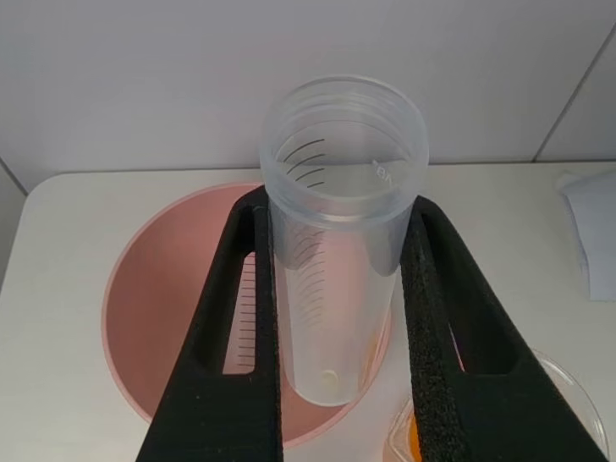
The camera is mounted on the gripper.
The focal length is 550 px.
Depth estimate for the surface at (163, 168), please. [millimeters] ~413 mm.
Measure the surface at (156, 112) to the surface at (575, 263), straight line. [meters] ~0.304 m.
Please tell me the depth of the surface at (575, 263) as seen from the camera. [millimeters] ~382 mm.
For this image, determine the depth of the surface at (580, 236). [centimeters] ~38.4 cm.
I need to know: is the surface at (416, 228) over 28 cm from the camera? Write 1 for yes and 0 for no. 0
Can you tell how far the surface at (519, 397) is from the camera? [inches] ~3.0 in.
